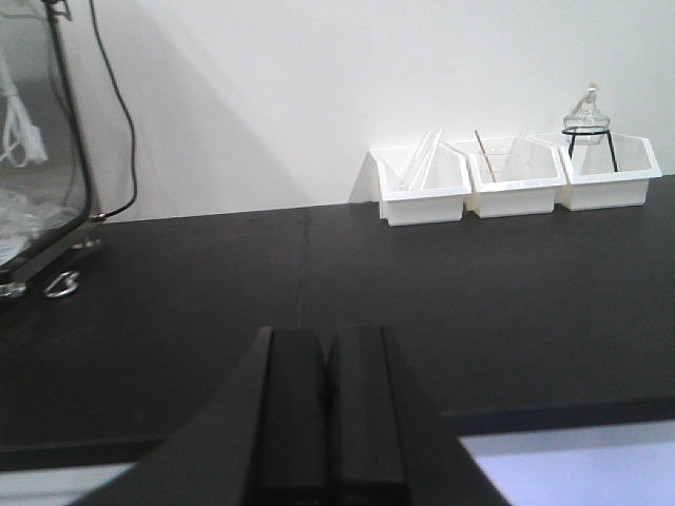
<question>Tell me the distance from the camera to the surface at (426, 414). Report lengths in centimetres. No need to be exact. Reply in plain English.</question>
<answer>Roughly 9 cm from the viewpoint.</answer>
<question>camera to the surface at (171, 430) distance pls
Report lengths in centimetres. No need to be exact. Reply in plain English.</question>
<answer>Somewhere near 43 cm.</answer>
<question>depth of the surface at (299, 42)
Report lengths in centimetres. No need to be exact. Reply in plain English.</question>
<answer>It's about 104 cm away.</answer>
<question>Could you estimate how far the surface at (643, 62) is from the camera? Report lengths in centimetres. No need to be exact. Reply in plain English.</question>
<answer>Roughly 107 cm.</answer>
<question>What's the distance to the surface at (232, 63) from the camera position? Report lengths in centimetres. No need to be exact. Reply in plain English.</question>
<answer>Close to 105 cm.</answer>
